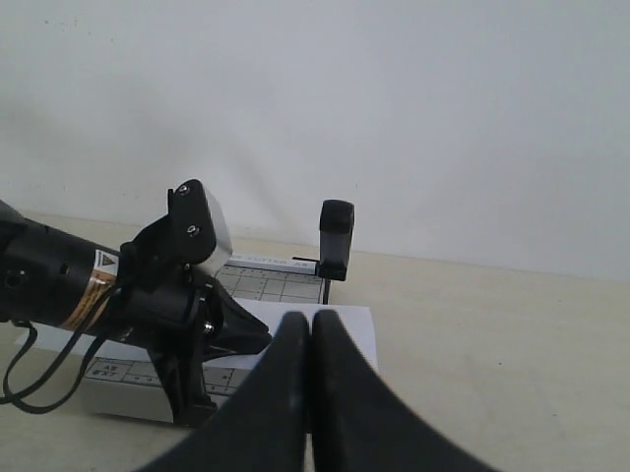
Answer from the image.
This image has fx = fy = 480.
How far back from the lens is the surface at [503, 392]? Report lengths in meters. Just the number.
0.449
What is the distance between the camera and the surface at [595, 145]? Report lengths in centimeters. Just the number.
60.1
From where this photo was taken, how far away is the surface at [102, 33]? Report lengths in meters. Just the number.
0.621
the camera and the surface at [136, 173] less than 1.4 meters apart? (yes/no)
yes
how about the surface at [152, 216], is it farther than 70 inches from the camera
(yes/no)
no
